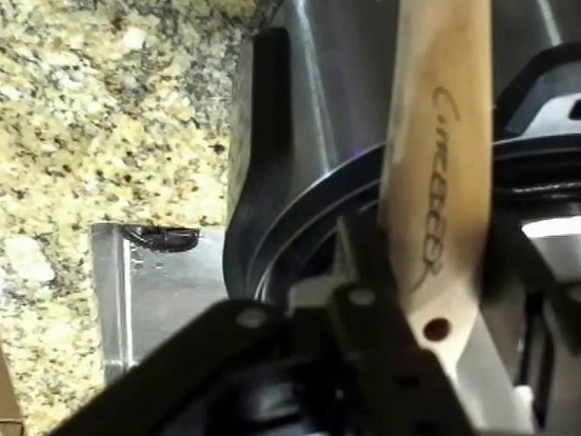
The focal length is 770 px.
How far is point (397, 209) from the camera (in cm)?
16.2
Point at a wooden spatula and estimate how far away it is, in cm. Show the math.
Pixel: (438, 155)
Opposite edges: (393, 88), (492, 94)
Apparent size = √((492 − 393)² + (94 − 88)²) = 99 px
Physical size ≈ 2.1 cm
Depth = focal length × physical size ÷ apparent size = 770 × 2.1 ÷ 99 = 16.3 cm
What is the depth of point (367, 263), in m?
0.144
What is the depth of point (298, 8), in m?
0.369
